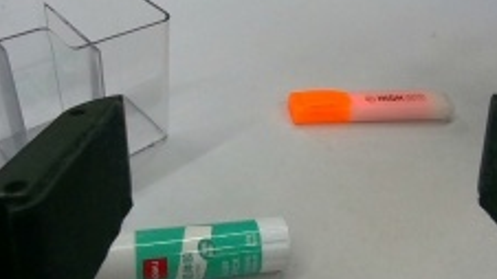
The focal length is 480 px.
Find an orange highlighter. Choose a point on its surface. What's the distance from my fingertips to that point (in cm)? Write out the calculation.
Where the fingertips would meet: pixel (309, 119), depth ~ 11.4 cm
Orange highlighter: pixel (317, 106), depth ~ 32.8 cm
Forward = object depth - fingertip depth = 32.8 - 11.4 = 21.4 cm
Right of the fingertips ~ 2.4 cm
Down from the fingertips ~ 0.5 cm
Straight-line distance = sqrt(forward**2 + right**2 + down**2) = sqrt(21.4**2 + 2.4**2 + 0.5**2) = 21.5 cm
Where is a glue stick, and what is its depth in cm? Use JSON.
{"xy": [163, 258], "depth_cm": 21.0}
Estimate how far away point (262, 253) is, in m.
0.22
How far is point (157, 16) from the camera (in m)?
0.27
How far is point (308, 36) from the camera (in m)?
0.43
